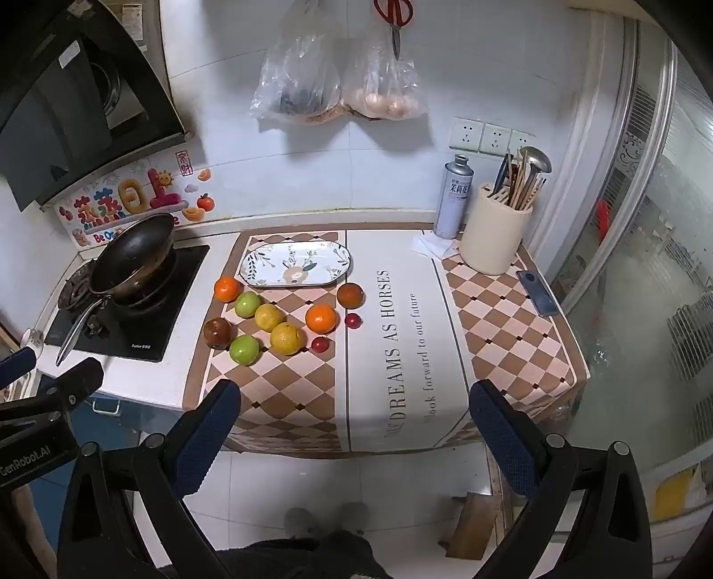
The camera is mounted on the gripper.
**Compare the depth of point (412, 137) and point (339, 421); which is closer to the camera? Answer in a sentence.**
Looking at point (412, 137) and point (339, 421), the camera sits closer to point (339, 421).

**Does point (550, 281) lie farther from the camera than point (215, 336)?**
Yes

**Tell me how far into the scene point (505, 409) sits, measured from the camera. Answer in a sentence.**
The camera sees point (505, 409) at a depth of 3.2 inches.

